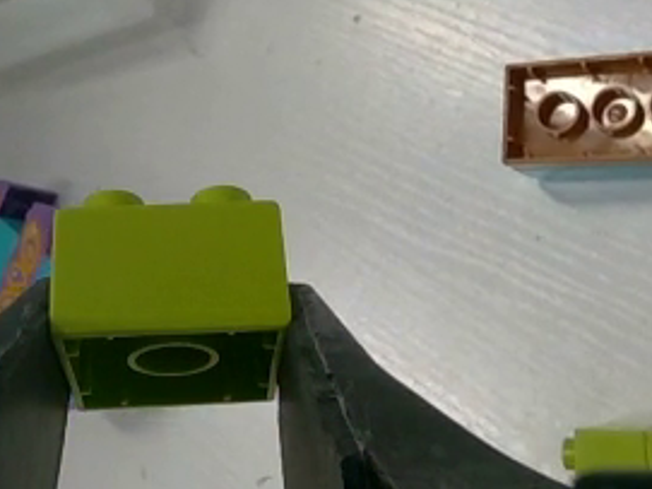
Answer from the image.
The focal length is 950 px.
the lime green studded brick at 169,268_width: 32 millimeters
